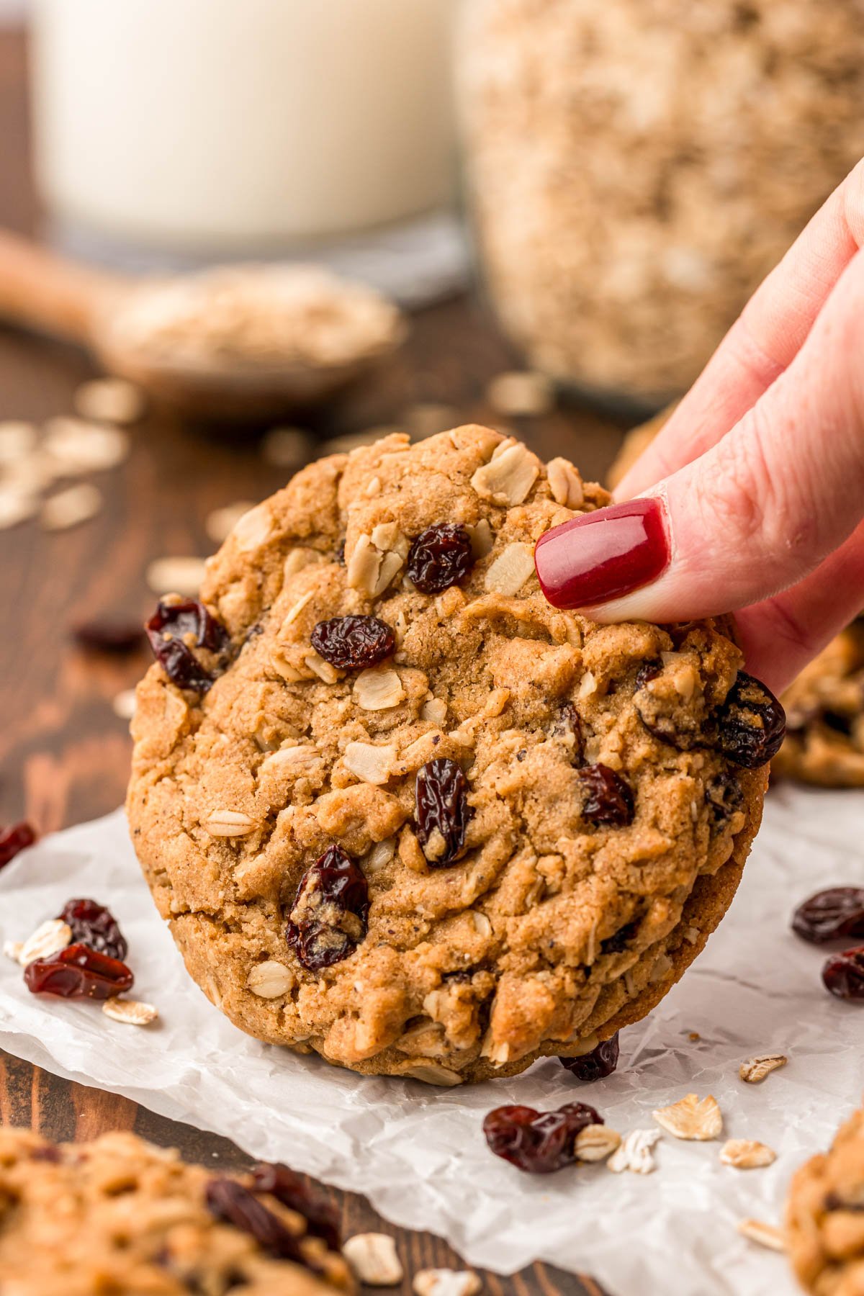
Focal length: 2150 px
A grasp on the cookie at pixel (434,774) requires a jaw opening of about 7.2 cm.
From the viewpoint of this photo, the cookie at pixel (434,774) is 24.2 cm away.
